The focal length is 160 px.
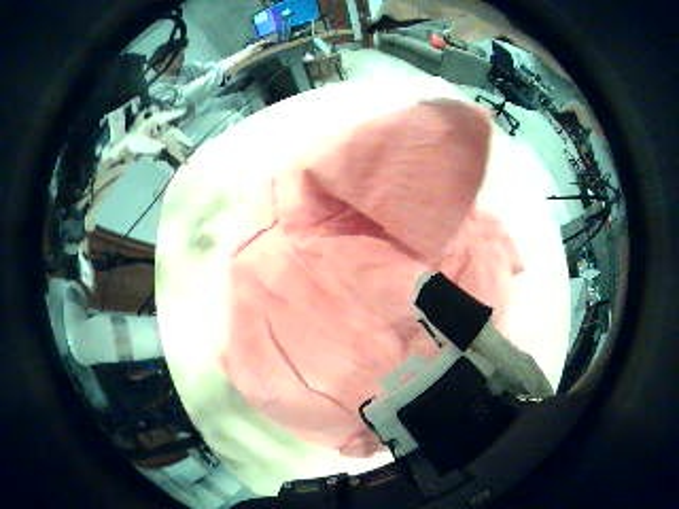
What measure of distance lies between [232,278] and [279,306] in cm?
7.4

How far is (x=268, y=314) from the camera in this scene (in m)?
0.15

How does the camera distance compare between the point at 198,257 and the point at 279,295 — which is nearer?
the point at 279,295

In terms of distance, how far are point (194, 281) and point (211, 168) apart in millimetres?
212

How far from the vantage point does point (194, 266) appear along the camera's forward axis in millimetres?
190

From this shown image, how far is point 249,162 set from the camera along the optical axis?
0.695 feet

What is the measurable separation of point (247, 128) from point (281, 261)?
0.30 m

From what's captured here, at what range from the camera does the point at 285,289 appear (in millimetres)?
152

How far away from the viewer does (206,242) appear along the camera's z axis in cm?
19.3

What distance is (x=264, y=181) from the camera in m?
0.19

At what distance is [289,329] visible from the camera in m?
0.14

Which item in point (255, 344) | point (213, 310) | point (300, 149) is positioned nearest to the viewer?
point (255, 344)

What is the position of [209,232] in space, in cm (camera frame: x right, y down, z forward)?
(-18.5, -2.7, 19.7)

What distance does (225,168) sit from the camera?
0.22 metres

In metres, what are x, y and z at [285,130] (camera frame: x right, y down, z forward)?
(-0.080, -0.194, 0.214)

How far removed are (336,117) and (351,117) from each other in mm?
23

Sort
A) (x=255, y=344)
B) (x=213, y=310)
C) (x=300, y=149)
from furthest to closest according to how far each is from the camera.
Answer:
(x=300, y=149)
(x=213, y=310)
(x=255, y=344)

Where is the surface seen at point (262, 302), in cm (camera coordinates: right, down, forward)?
(-7.6, 5.5, 15.5)

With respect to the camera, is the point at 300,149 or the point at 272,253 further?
the point at 300,149

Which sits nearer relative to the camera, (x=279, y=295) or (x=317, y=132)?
(x=279, y=295)

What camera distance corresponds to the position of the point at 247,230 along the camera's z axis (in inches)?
7.13

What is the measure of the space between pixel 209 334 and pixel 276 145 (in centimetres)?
28.8

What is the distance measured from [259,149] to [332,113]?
129 millimetres
